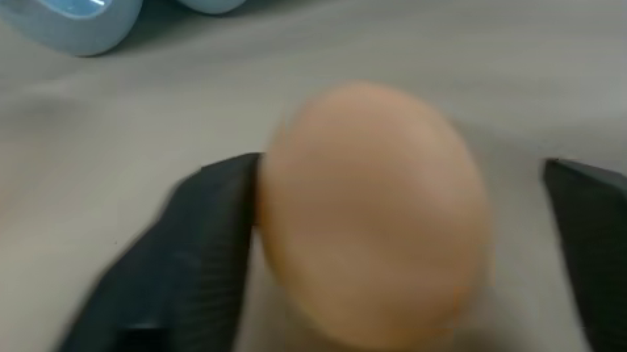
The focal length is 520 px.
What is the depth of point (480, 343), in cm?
9.4
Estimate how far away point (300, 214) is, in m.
0.087
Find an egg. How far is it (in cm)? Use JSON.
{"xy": [376, 214], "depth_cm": 8.4}
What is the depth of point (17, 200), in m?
0.122
